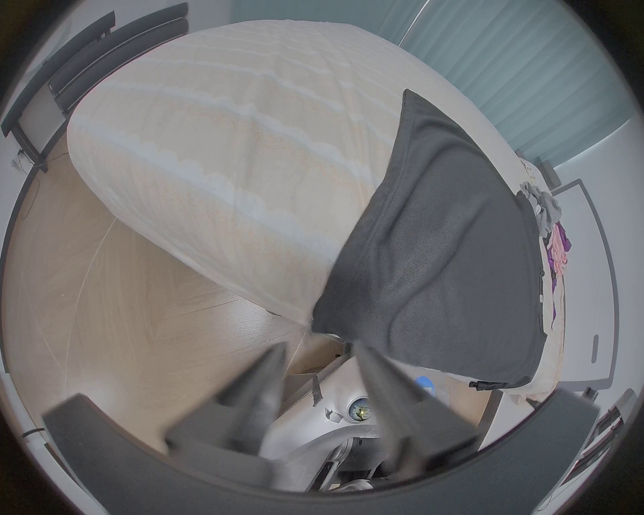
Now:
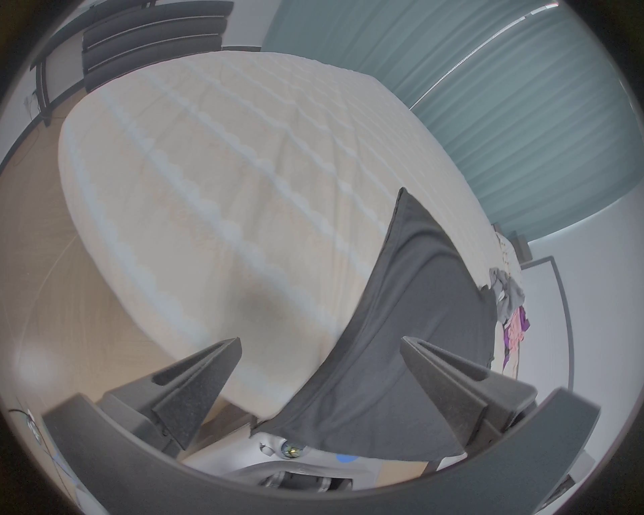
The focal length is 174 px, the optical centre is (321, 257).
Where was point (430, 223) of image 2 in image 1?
[444, 118]
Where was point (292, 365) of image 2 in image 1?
[331, 215]
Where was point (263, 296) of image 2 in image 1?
[285, 149]
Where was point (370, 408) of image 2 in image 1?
[437, 284]
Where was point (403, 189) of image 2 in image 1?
[406, 90]
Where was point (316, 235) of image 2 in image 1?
[328, 110]
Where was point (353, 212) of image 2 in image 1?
[360, 99]
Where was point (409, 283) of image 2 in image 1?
[437, 155]
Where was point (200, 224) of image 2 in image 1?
[215, 110]
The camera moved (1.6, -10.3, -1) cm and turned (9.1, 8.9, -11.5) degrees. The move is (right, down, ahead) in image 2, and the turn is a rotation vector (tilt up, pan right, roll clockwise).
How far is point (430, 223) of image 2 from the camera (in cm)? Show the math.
Same point in image 1: (444, 118)
Lens distortion: too large to triangulate
Depth by eye: about 30.1 cm
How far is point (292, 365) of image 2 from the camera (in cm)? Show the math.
Same point in image 1: (331, 215)
Lens distortion: too large to triangulate
Depth by eye: about 13.3 cm
